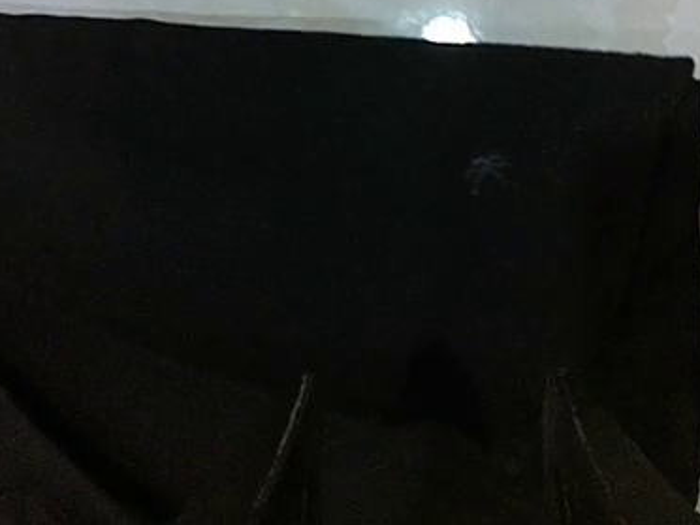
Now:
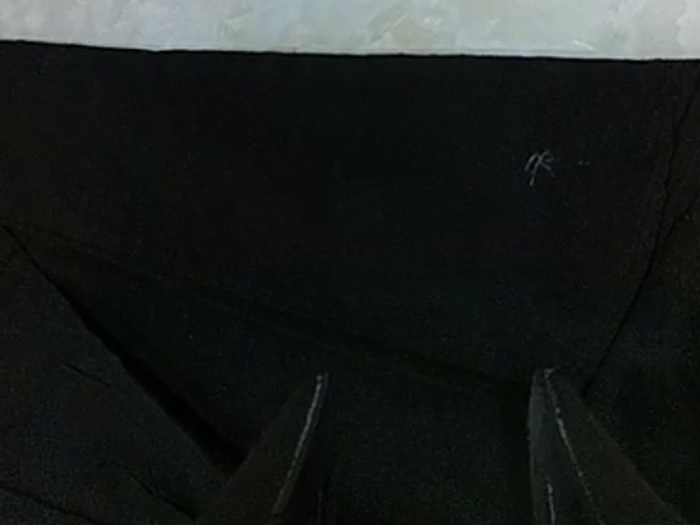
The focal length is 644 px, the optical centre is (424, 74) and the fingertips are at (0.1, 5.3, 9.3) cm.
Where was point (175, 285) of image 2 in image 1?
[59, 307]
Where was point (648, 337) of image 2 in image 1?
[616, 387]
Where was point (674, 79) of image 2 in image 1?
[658, 80]
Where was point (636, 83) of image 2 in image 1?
[612, 83]
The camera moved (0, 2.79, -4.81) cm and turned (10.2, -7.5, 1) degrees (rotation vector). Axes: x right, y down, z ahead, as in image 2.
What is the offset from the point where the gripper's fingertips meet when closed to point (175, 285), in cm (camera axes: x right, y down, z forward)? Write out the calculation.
Same point in image 1: (59, 307)
Lens distortion: too large to triangulate
Depth ≈ 21.4 cm
Right of the camera ≈ -9.1 cm
Down from the camera ≈ 7.7 cm
From the fingertips = (right, down, depth) − fingertips = (-9.1, 7.7, 21.4) − (0.1, 5.3, 9.3) = (-9.2, 2.4, 12.1) cm
Between the fingers? no
